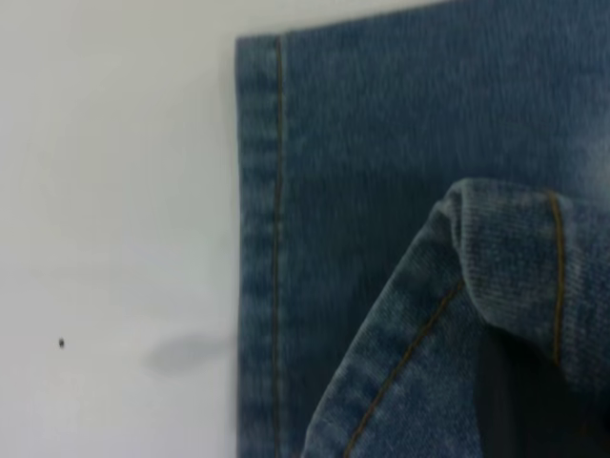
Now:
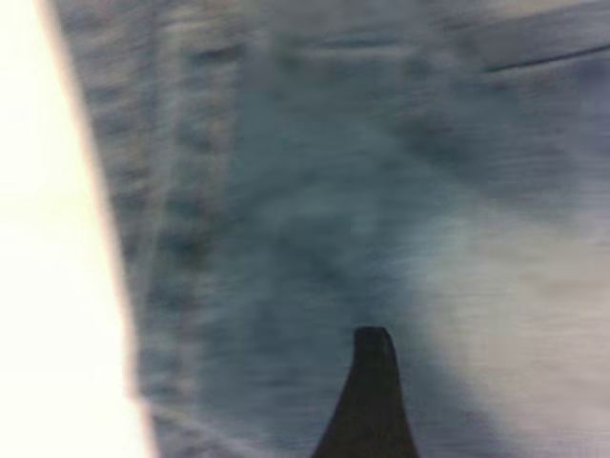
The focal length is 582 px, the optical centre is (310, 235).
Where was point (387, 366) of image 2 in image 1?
on the gripper
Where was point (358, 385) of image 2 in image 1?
on the gripper
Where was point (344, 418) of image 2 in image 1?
on the gripper
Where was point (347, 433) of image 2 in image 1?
on the gripper
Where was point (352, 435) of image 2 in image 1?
on the gripper
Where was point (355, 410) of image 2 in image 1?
on the gripper
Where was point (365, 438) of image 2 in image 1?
on the gripper
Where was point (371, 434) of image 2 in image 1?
on the gripper
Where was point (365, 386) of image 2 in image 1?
on the gripper
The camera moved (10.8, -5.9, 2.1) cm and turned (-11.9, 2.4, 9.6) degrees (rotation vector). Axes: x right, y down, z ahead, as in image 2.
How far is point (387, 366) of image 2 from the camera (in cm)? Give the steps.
Same point in image 1: it moves with the camera, so can't triangulate
Depth ~ 10.7 cm
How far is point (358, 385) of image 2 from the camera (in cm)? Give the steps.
Same point in image 1: it moves with the camera, so can't triangulate
Depth ~ 10.0 cm
